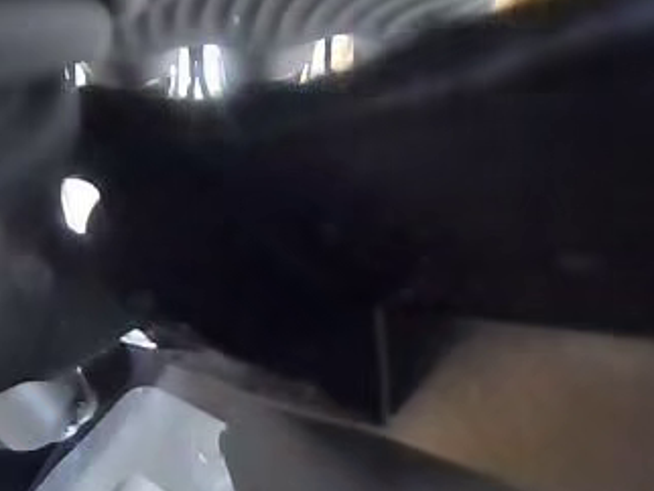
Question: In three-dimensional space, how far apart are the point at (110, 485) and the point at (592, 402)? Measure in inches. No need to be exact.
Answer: The distance is about 4 inches.

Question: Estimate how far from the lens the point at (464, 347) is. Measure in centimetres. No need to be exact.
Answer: Roughly 9 centimetres.

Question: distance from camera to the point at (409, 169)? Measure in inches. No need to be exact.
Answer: 2 inches from the camera.

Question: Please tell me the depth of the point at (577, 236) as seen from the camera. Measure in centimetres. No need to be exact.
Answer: Approximately 8 centimetres.

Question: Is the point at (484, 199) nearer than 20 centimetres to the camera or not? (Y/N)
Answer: Y.

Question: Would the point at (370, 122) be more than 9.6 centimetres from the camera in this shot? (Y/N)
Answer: N.

